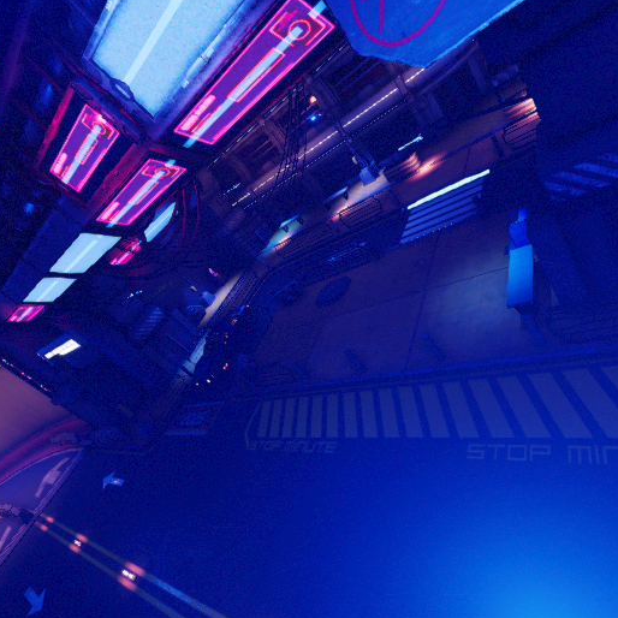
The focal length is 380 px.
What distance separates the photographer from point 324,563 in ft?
31.3

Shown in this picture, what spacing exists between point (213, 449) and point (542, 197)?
14.9 meters

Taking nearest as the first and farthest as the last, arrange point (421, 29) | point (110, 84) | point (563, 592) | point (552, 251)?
point (421, 29), point (563, 592), point (110, 84), point (552, 251)

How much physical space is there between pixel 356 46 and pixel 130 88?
4447 mm

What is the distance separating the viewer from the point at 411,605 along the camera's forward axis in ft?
25.4

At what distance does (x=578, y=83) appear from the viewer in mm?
7630

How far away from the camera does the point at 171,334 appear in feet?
86.1

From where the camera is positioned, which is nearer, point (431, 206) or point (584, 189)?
point (584, 189)

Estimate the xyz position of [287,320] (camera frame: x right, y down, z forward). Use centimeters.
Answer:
(-117, 64, 2054)

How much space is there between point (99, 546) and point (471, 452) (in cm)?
1670

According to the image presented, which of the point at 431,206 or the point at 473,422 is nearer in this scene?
the point at 473,422

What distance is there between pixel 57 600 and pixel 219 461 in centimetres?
923

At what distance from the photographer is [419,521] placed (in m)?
8.87

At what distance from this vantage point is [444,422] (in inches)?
407

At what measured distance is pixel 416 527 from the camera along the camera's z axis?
8809 mm

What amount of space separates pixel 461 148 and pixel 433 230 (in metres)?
7.48

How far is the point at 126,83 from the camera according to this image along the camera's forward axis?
7.22 metres

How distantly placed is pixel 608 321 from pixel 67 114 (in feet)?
42.9

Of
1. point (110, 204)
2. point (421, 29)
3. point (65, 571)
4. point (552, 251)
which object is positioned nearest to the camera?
point (421, 29)

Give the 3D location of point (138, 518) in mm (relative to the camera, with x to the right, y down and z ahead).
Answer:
(-7382, 9089, 16168)

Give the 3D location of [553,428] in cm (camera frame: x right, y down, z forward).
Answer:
(530, 262, 857)

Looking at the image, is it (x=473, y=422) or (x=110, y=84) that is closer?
(x=110, y=84)

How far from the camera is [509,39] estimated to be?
732 cm
